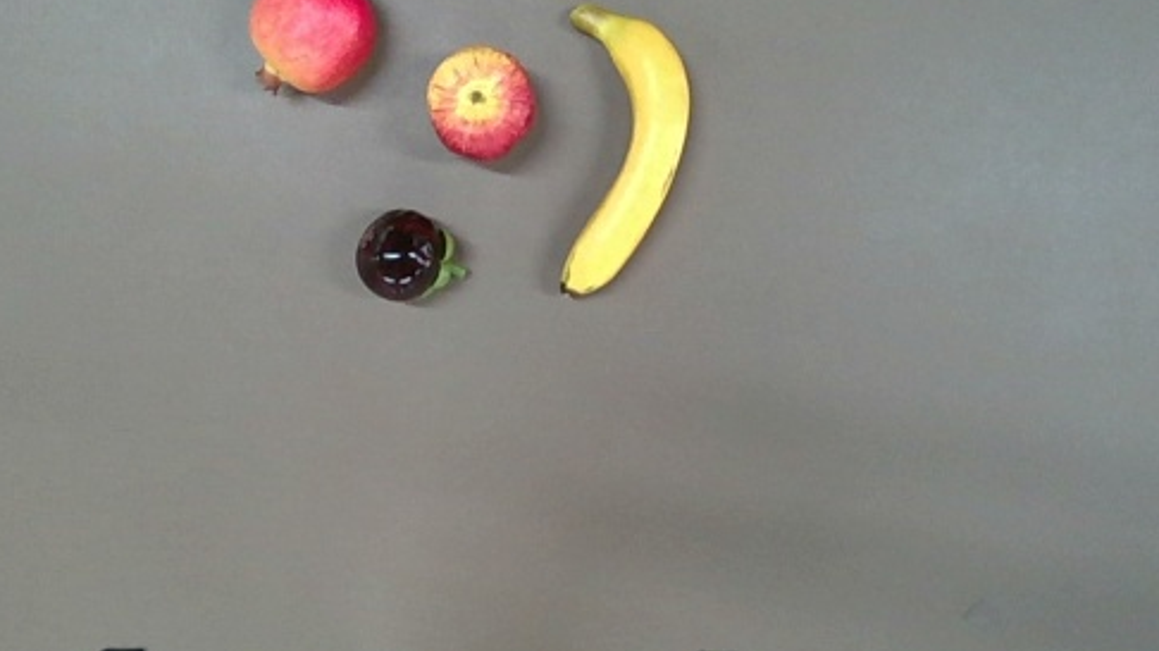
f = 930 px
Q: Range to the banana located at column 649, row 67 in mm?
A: 591
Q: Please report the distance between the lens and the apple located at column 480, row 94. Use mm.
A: 574
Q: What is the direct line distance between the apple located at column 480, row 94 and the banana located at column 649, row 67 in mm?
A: 112
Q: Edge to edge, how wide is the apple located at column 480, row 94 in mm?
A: 67
